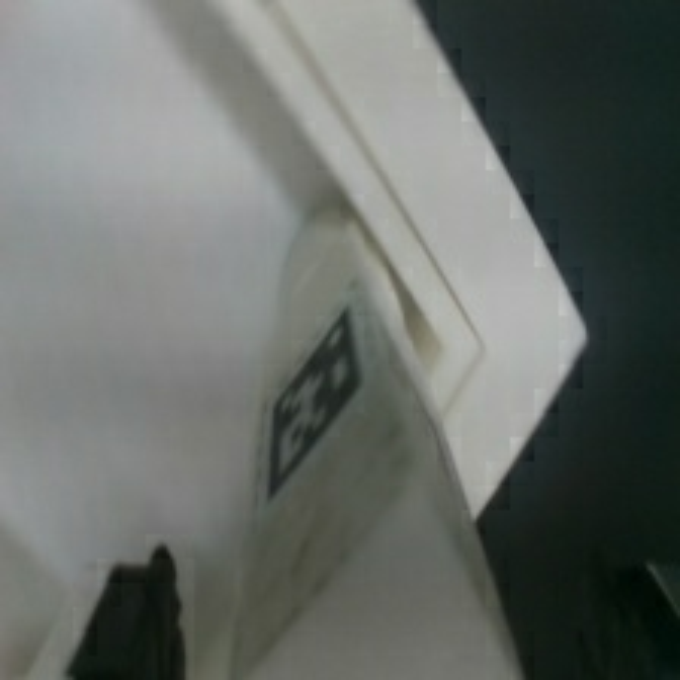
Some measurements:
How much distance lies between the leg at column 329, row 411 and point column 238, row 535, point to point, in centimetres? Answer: About 8.8 centimeters, straight-line.
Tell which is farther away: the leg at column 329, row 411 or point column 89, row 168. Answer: That would be point column 89, row 168.
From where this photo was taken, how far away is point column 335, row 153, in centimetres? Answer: 10.8 centimeters, roughly.
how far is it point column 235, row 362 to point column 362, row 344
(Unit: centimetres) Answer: That's roughly 7.6 centimeters.
